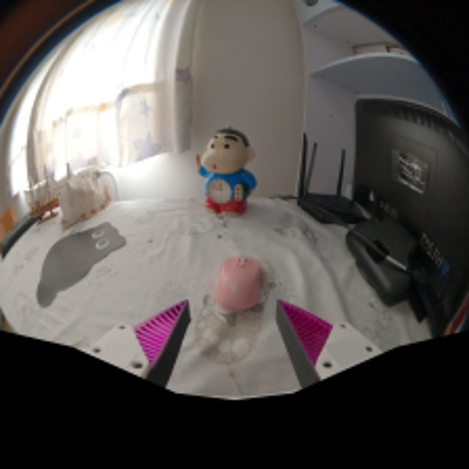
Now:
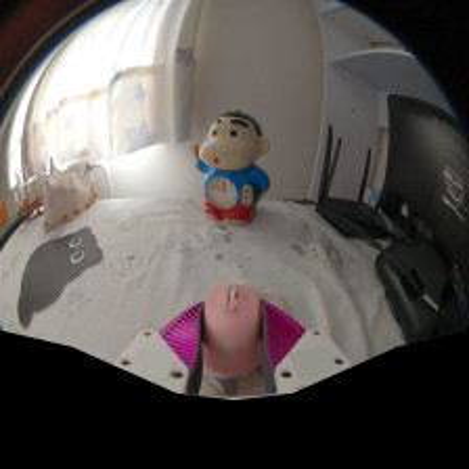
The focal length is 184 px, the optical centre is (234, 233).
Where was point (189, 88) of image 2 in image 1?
[188, 105]
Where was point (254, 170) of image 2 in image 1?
[243, 173]
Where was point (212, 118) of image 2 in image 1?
[210, 133]
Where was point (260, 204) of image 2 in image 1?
[250, 200]
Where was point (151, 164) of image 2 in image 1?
[156, 171]
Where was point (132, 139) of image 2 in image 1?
[140, 149]
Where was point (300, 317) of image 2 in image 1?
[280, 273]
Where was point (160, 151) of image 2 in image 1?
[163, 160]
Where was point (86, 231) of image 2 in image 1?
[107, 225]
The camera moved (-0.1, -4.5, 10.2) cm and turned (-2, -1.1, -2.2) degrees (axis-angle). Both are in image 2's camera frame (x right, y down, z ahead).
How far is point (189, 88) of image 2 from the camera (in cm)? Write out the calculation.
Same point in image 1: (188, 105)
Lens distortion: too large to triangulate
Depth by eye ≈ 43.4 cm
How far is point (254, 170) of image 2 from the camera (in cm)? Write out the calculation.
Same point in image 1: (243, 173)
Lens distortion: small
Without the rotation = (243, 173) rotated by (2, 1.1, 2.2) degrees = (249, 166)
Parallax in x = 249 - 254 = -5 px, too small to triangulate
Depth by eye ≈ 33.0 cm
